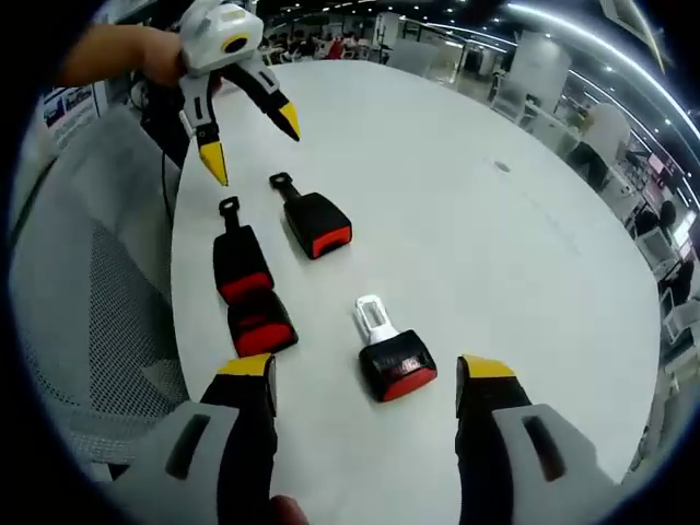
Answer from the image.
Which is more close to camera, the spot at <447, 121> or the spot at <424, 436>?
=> spot at <424, 436>
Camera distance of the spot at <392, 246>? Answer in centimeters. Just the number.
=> 26.3
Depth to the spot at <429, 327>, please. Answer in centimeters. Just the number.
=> 20.6
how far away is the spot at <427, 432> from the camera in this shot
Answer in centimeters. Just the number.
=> 14.6
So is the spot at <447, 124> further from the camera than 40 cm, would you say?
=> Yes
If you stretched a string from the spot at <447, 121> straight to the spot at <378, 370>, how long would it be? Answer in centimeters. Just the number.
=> 65.4
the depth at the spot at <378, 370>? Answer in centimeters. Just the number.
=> 15.6
